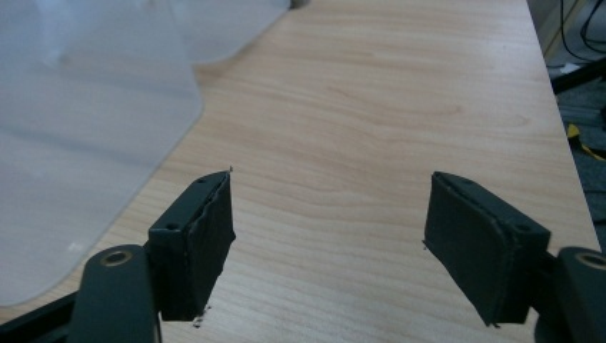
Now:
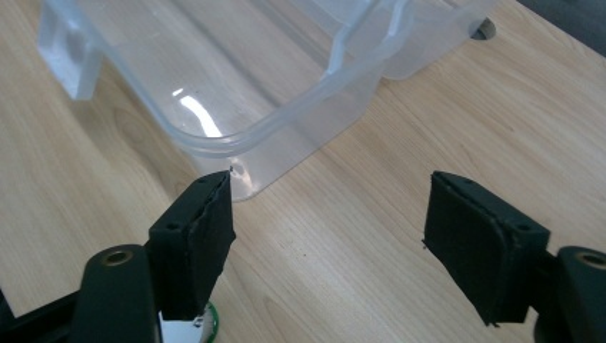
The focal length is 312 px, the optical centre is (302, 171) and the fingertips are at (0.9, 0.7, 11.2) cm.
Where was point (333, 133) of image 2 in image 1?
[172, 144]
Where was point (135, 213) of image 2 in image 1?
out of view
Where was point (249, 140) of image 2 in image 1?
out of view
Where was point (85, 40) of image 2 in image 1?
out of view
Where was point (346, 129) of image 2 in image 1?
[188, 132]
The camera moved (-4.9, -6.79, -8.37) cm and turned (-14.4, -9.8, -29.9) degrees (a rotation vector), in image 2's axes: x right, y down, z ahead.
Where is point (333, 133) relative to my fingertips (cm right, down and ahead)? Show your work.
Match in image 1: (172, 144)
Lens distortion: small
With the camera's turn undone = (172, 144) rotated by (14.4, 9.8, 29.9) degrees = (273, 17)
Disparity in y = 17 - 133 = -116 px
Pixels from centre = 17 - 171 = -154 px
Depth = (focal length * move down - pixels from centre * move ahead) / disparity = (312 * (-6.79) - (-154) * (-8.37)) / (-116) = (-2118.48 - 1288.98) / (-116) = -3407.46 / (-116) = 29.4 cm
Right of the camera = (x - centre x) * depth / focal length = (333 - 302) * 29.4 / 312 = 2.9 cm
Down from the camera = (y - centre y) * depth / focal length = (133 - 171) * 29.4 / 312 = -3.6 cm
From the fingertips = (right, down, depth) - fingertips = (2.9, -3.6, 29.4) - (0.9, 0.7, 11.2) = (2.0, -4.3, 18.2) cm
Between the fingers? no
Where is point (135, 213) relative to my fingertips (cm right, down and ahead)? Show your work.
Match in image 1: out of view, so can't triangulate
Depth: about 24.3 cm
Right of the camera = (x - centre x) * depth / focal length = (135 - 302) * 24.3 / 312 = -13.0 cm
Down from the camera = (y - centre y) * depth / focal length = (213 - 171) * 24.3 / 312 = 3.3 cm
From the fingertips = (right, down, depth) - fingertips = (-13.0, 3.3, 24.3) - (0.9, 0.7, 11.2) = (-13.9, 2.6, 13.1) cm
Between the fingers? no
